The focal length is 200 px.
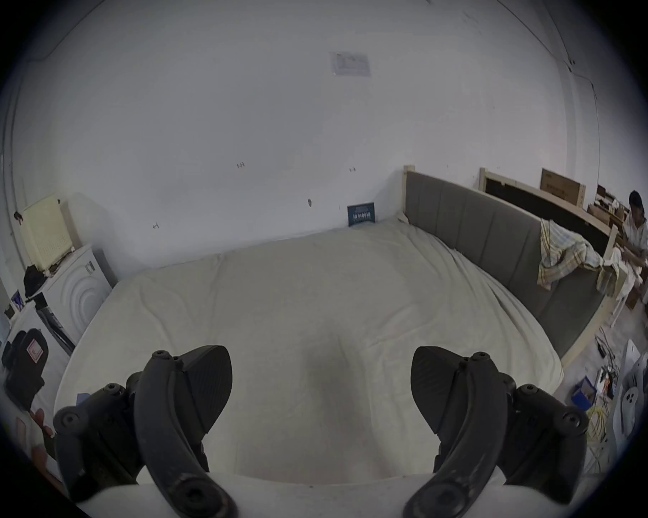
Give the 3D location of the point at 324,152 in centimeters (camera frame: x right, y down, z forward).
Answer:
(0.3, -58.0, 101.1)

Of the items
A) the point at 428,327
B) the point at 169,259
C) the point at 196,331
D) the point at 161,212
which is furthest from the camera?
the point at 169,259

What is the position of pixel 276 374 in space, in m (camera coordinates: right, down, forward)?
(-0.122, 0.297, 0.458)

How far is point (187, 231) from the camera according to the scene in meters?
1.034

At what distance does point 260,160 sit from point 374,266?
0.785 metres

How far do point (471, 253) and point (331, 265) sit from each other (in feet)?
1.941

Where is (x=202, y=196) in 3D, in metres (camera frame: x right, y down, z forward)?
(-0.676, -0.349, 0.964)

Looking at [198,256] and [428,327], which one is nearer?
[428,327]

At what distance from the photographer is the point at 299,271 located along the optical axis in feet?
2.755

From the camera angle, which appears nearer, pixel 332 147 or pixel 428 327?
pixel 428 327

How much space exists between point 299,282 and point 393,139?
3.269 ft

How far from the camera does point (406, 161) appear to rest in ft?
3.672

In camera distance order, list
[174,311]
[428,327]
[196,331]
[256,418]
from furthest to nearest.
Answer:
[174,311], [196,331], [428,327], [256,418]

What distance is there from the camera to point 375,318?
0.583 meters

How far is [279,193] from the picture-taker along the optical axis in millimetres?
1066

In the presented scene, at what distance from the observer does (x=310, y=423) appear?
0.347 m

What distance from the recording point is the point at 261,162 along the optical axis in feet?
3.156

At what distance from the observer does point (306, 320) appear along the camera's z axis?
61.0 centimetres

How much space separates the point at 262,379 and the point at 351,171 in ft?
3.563

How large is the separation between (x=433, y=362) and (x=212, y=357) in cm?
11.0

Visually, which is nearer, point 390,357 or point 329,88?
point 390,357

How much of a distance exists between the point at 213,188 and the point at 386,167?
1.015m

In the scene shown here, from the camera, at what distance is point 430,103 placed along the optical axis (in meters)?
0.938
